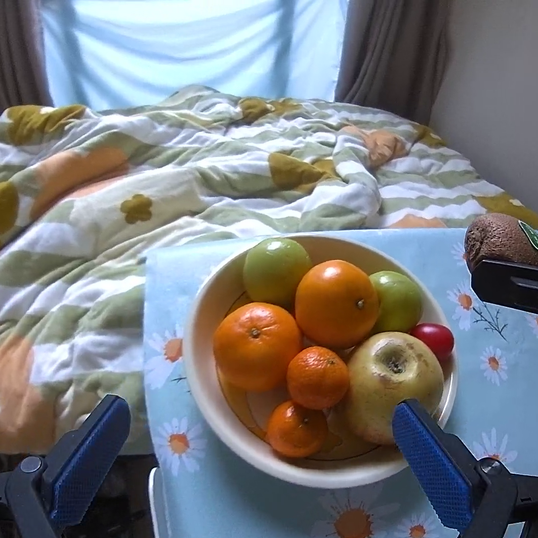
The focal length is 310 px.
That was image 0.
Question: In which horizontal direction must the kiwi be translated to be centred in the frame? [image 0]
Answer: left

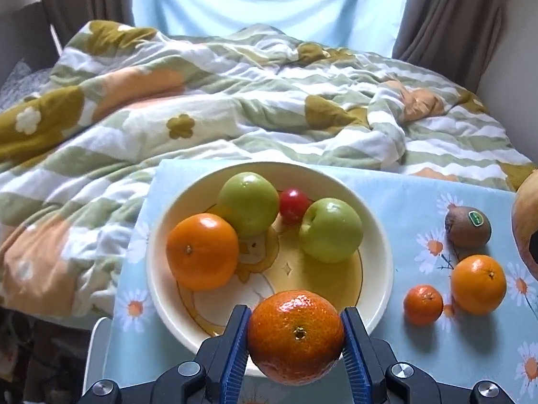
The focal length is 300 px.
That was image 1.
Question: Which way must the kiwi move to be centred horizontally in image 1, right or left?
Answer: left

